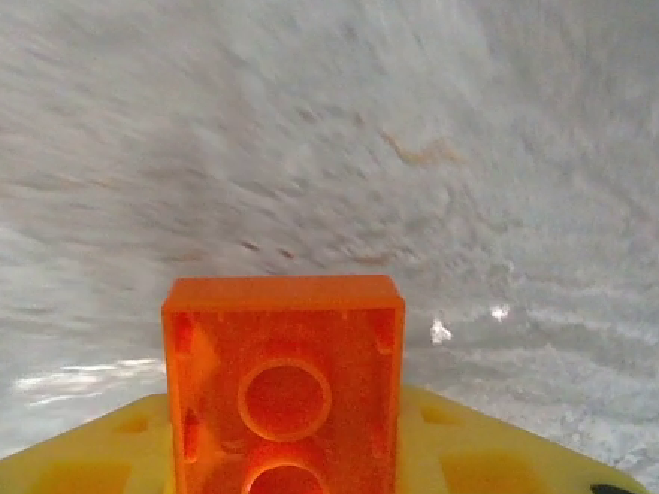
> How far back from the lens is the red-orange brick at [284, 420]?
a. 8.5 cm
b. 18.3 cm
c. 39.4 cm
a. 8.5 cm
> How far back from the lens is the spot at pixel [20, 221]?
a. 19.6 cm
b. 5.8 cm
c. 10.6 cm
c. 10.6 cm
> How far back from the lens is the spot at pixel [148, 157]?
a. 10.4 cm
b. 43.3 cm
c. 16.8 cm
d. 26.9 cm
a. 10.4 cm
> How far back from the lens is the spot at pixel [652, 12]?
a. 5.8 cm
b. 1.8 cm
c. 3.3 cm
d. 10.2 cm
d. 10.2 cm
